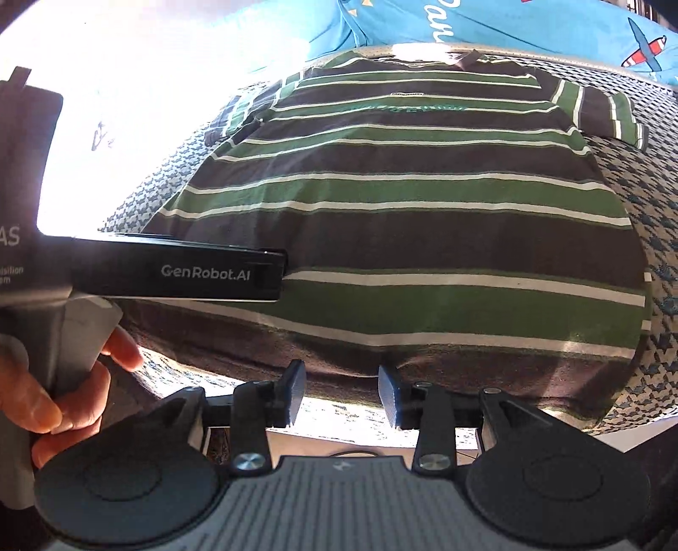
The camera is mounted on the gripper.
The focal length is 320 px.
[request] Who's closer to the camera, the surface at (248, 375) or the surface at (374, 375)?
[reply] The surface at (374, 375).
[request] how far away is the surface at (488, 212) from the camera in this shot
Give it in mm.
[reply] 171 mm.
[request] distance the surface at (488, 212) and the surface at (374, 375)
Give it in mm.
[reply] 116 mm.
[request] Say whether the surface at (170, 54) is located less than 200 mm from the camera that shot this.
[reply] No.
